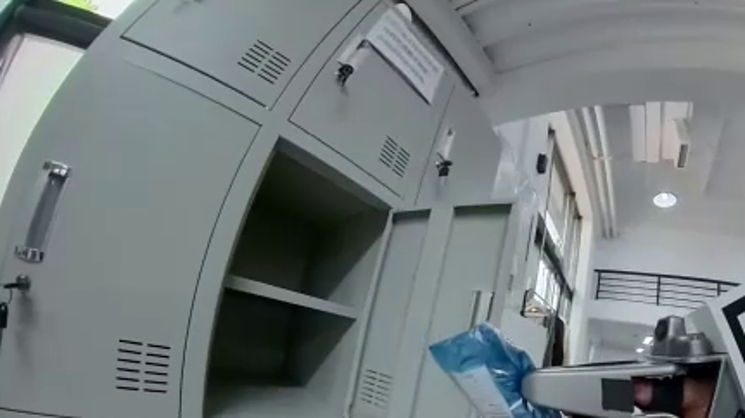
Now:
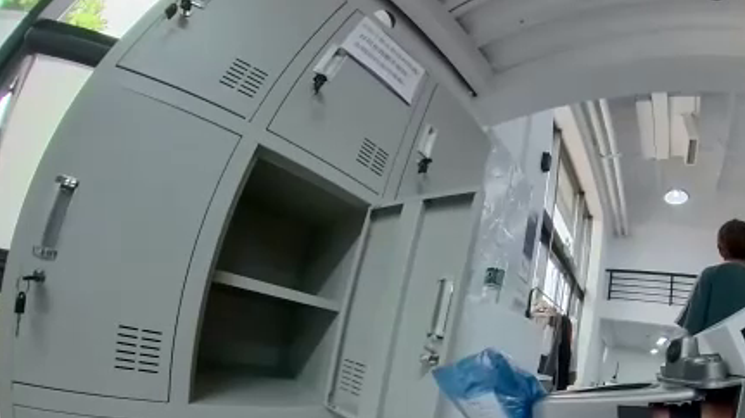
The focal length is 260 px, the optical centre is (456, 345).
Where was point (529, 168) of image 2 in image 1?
[527, 170]
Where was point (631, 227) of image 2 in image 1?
[620, 228]
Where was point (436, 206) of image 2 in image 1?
[467, 214]
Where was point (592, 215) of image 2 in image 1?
[581, 215]
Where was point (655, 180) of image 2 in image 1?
[645, 183]
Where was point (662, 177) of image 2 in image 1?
[652, 180]
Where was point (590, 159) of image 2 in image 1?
[582, 161]
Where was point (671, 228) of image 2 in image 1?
[659, 231]
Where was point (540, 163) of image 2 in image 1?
[536, 164]
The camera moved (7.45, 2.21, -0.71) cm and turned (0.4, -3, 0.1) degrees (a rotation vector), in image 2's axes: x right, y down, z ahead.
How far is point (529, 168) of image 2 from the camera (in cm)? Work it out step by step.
Same point in image 1: (527, 170)
Lens distortion: too large to triangulate
Depth by eye ≈ 201.4 cm
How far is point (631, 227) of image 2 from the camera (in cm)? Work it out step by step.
Same point in image 1: (620, 228)
Lens distortion: too large to triangulate
Depth by eye ≈ 561.4 cm
